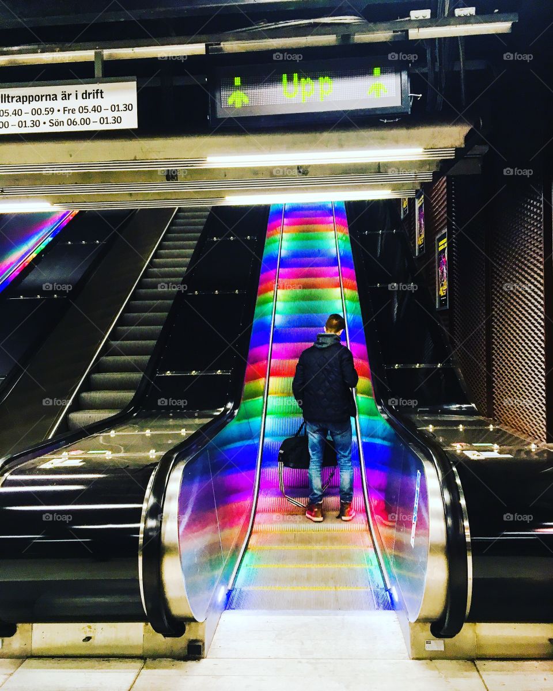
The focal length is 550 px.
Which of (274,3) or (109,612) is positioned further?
(274,3)

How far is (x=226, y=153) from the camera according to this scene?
392cm

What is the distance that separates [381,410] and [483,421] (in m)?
0.98

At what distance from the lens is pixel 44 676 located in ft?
8.80

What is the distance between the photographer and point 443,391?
5.63 meters

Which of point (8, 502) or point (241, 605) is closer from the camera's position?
point (8, 502)

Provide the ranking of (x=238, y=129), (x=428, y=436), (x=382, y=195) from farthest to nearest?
(x=382, y=195)
(x=238, y=129)
(x=428, y=436)

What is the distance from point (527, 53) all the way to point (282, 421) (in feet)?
14.0

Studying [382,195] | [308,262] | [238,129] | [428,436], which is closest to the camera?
[428,436]

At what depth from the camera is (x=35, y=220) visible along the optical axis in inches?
344

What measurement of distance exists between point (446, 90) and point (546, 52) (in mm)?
749

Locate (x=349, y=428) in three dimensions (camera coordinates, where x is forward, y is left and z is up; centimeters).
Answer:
(480, -65, -73)

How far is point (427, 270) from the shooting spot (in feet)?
28.2

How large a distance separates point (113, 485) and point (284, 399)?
398 cm

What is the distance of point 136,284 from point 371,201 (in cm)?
470

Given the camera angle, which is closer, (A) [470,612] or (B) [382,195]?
(A) [470,612]

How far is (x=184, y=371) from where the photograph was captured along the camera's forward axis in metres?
6.08

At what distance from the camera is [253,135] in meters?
3.80

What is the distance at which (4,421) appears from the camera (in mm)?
5496

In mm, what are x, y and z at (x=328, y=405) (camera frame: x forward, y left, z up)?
(4672, -446, -515)

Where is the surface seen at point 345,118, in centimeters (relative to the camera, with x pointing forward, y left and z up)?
(371, -47, 154)

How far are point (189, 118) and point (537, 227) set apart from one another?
12.4 ft

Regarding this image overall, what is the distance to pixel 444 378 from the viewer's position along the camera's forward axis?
19.0 feet
